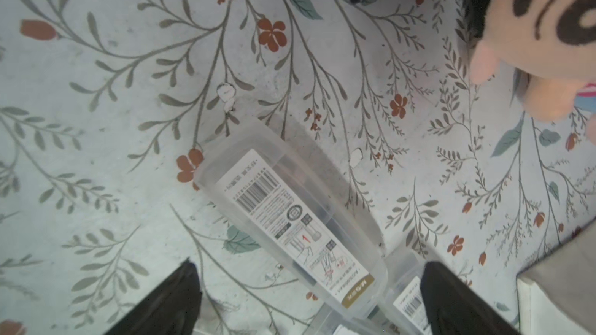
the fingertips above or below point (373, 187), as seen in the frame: Below.
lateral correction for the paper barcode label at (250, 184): Left.
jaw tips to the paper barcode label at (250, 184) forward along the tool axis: 4 centimeters.
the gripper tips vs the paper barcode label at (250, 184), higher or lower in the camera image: Lower.
